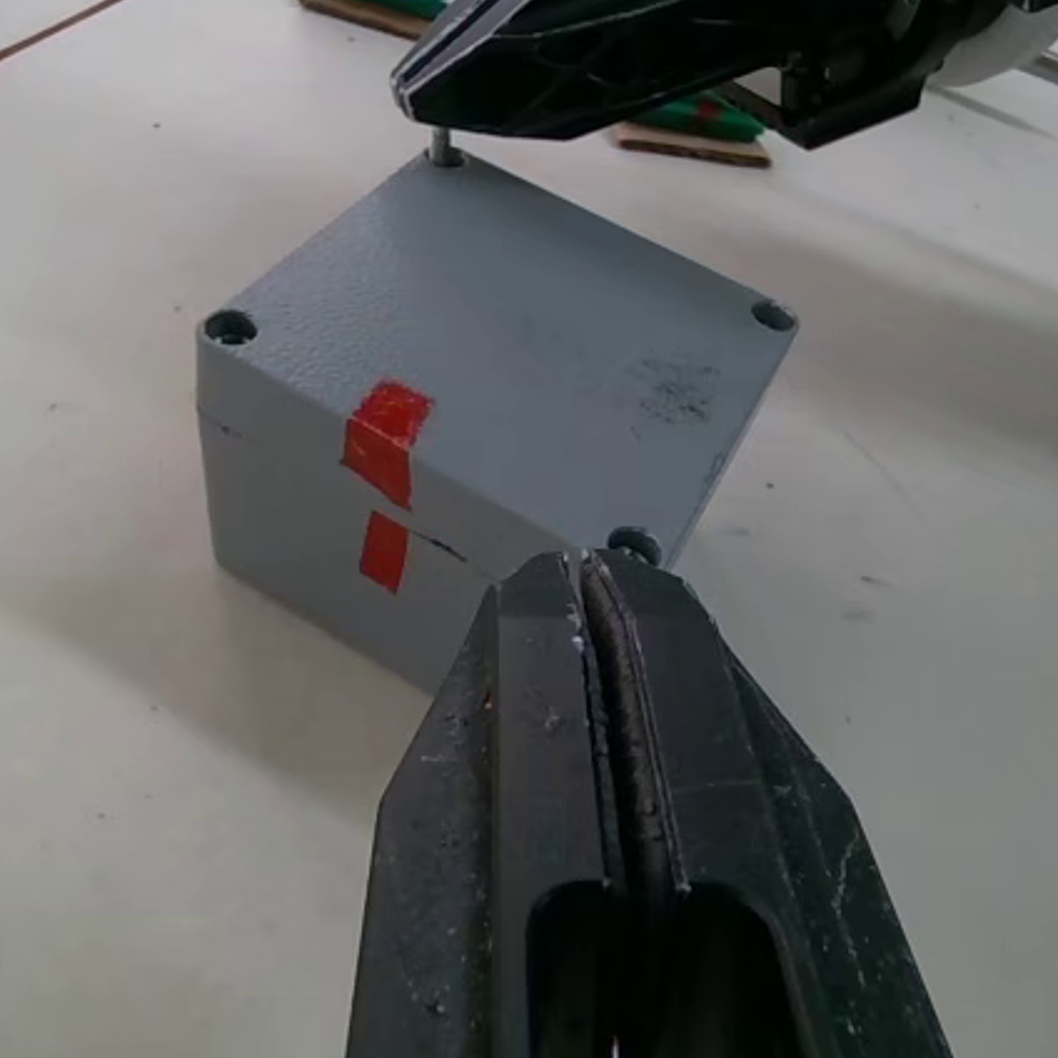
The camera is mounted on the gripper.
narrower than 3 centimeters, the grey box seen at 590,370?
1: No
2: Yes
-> 1
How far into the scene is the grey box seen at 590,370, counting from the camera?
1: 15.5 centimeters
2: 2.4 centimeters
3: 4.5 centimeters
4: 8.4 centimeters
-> 1
